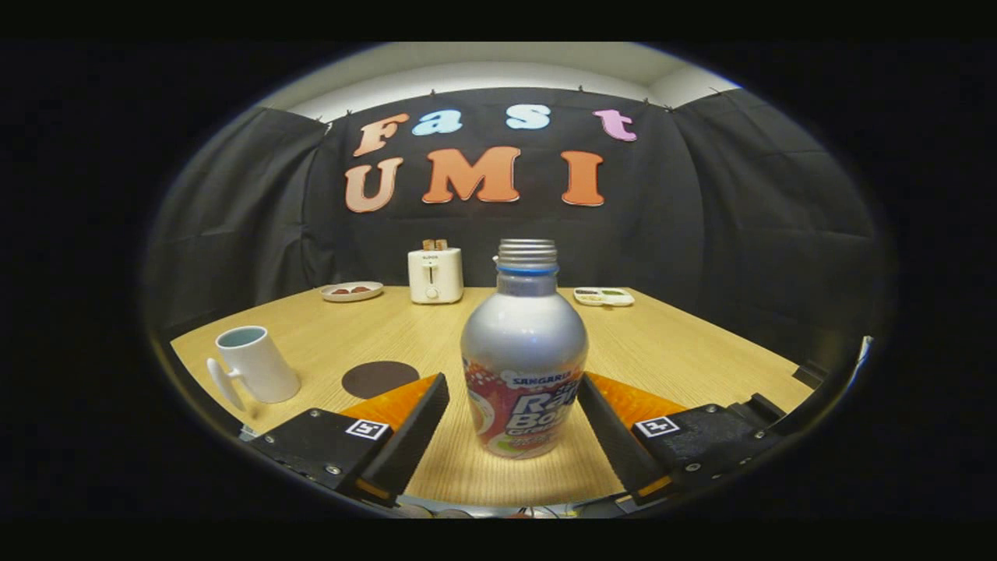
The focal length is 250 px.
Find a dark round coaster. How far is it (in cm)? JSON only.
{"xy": [379, 378], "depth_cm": 27.8}
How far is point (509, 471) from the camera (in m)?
0.138
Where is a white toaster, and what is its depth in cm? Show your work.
Pixel: (435, 274)
Opposite edges: (408, 277), (462, 274)
Apparent size = sqrt((462 - 408)**2 + (277 - 274)**2) = 54 px
Real size ~ 15.6 cm
Depth = focal length * real size / apparent size = 250 * 15.6 / 54 = 72.2 cm
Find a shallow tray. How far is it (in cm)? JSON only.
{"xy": [604, 296], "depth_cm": 67.4}
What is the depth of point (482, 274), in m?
0.914
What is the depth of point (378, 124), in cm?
83.1
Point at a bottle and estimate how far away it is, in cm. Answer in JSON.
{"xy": [523, 351], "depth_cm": 11.4}
